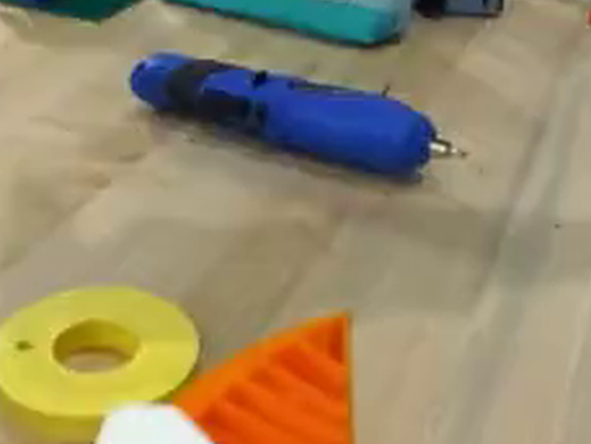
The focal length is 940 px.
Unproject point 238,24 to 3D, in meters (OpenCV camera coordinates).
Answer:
(-0.046, -0.164, 0.807)

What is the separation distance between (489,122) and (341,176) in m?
0.142

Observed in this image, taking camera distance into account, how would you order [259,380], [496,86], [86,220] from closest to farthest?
[259,380] < [86,220] < [496,86]

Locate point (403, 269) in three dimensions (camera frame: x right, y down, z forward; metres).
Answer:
(0.059, 0.026, 0.505)

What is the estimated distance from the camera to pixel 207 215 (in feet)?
1.783

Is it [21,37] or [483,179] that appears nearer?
[483,179]

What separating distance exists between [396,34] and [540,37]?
13.0cm

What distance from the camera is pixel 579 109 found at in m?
0.698

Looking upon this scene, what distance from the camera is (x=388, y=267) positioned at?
19.94 inches

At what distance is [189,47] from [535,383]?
43.5 cm

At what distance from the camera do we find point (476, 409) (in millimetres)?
413

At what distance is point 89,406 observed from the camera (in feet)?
1.249

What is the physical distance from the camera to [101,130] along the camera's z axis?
625 millimetres

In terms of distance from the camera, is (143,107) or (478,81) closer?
(143,107)

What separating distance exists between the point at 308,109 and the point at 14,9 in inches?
13.40

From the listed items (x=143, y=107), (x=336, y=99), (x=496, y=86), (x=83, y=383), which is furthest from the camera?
(x=496, y=86)

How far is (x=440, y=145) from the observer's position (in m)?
0.606

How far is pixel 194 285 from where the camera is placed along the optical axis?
48.3cm

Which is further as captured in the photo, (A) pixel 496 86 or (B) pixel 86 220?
(A) pixel 496 86

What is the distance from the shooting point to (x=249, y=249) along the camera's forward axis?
0.514m

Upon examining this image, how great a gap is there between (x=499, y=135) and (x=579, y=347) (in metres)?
0.235

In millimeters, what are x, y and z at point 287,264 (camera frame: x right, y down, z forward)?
(-4, 23, 504)
